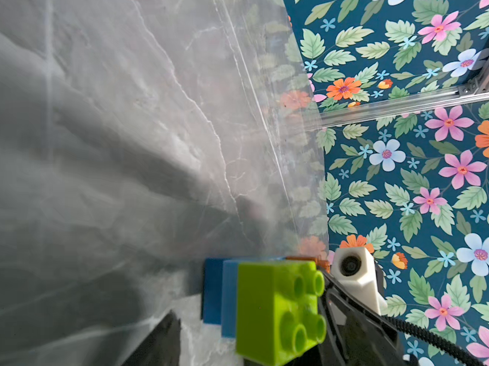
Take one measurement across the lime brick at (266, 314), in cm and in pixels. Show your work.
Physical size ≈ 3.1 cm
Edge pixels: (237, 314), (319, 315)
Apparent size = √((319 - 237)² + (315 - 314)²) = 82 px
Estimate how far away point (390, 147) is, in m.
0.702
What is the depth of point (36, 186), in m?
0.071
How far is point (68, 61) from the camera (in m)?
0.082
